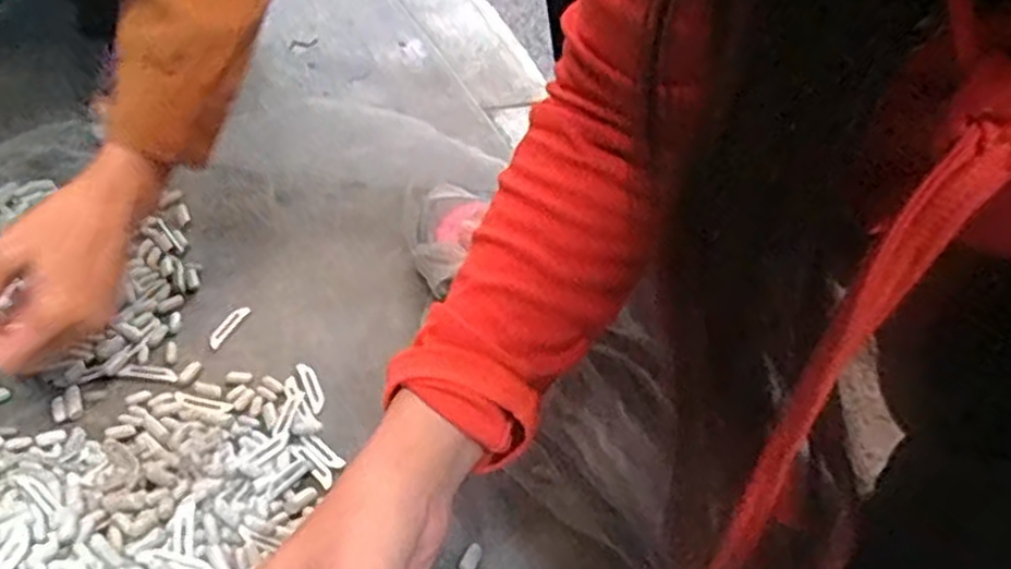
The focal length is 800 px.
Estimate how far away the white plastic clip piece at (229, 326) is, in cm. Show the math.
Opposite edges: (247, 307), (210, 348)
Real span ≈ 4.0 cm
Apparent span = √((247 − 210)² + (348 − 307)²) = 55 px
Distance = focal length × real span / apparent span = 800 × 4.0 / 55 = 58.2 cm
